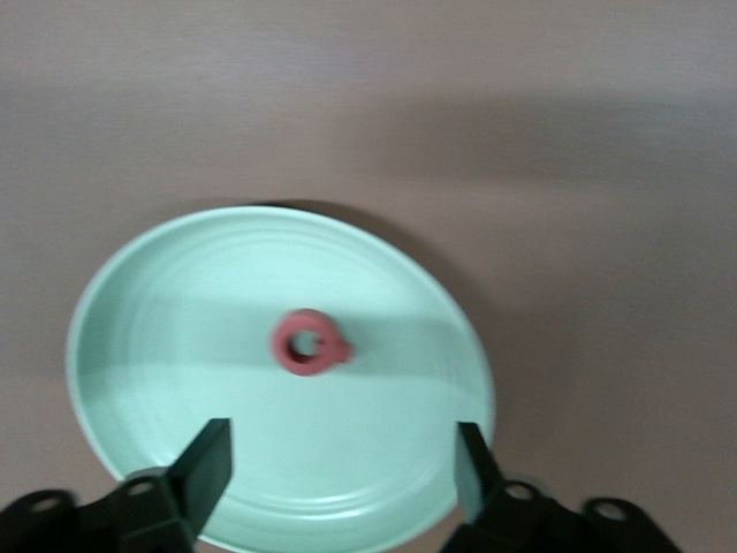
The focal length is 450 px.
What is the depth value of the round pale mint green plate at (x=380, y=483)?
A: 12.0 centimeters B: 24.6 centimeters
B: 24.6 centimeters
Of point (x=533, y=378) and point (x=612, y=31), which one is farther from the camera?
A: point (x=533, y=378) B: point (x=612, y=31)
A: point (x=533, y=378)
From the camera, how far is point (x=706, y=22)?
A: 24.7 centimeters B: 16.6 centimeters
B: 16.6 centimeters
